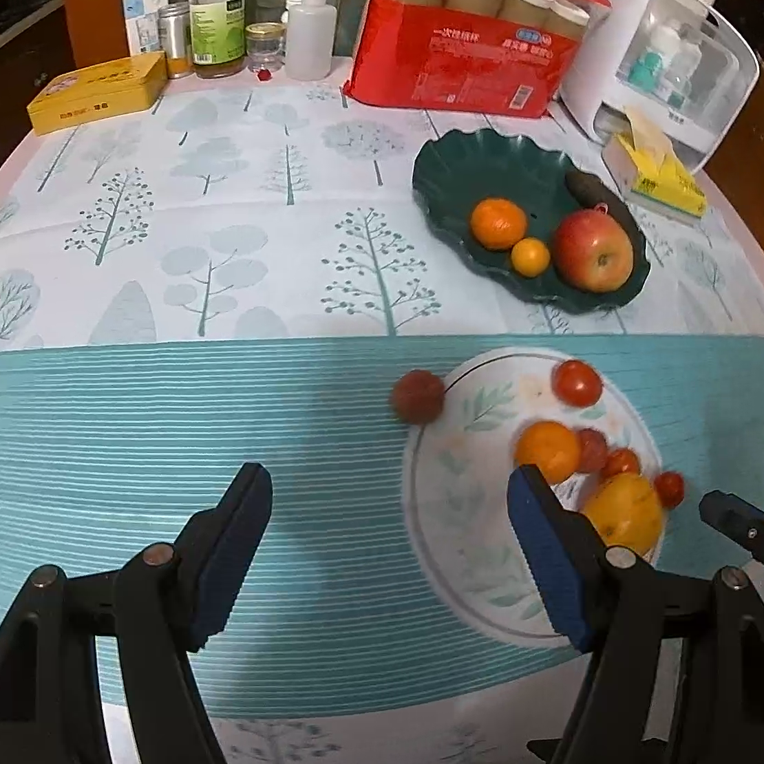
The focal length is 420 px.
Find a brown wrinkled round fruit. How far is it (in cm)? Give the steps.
Pixel: (419, 391)
Edges: (413, 423), (421, 370)
Span in the image = sqrt((421 - 413)**2 + (423 - 370)**2) = 54 px
Actual span ~ 3.2 cm
Depth = focal length * actual span / span in the image = 420 * 3.2 / 54 = 24.9 cm
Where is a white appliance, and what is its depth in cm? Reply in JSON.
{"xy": [637, 59], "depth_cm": 45.3}
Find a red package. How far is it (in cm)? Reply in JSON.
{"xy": [419, 56], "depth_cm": 37.8}
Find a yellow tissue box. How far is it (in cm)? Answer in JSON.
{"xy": [667, 187], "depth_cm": 41.2}
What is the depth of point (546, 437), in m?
0.233
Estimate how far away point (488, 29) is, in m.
0.349
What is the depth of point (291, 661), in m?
0.179
